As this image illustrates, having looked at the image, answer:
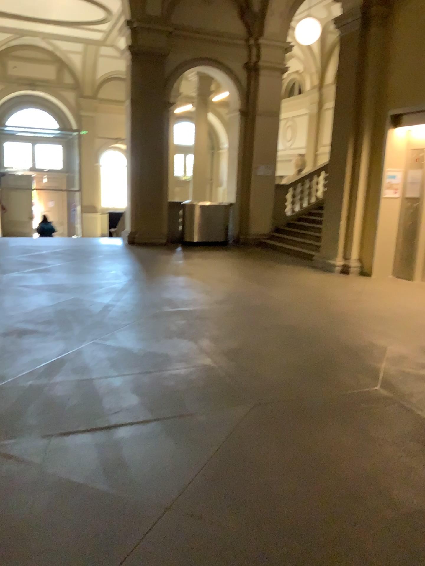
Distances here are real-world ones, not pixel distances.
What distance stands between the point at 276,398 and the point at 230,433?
0.61m

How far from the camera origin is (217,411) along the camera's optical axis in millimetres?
3029

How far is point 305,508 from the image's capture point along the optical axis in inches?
84.5

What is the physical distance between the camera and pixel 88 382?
11.1 ft

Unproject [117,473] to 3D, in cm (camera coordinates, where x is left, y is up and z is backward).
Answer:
(48, -95, -235)

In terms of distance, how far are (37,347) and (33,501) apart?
2.10 metres

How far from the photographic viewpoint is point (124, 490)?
222 centimetres

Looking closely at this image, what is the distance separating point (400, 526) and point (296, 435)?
803mm

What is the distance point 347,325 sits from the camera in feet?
16.3

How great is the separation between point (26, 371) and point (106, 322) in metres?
1.30

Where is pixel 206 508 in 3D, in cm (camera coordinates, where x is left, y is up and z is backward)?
(3, -101, -211)

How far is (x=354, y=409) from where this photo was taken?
3152 mm

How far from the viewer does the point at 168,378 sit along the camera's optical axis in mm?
3523

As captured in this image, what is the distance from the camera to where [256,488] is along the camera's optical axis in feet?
7.45

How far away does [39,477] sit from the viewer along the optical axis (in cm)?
229

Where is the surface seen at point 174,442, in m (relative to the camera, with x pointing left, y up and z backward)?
(0.22, -0.90, -2.65)
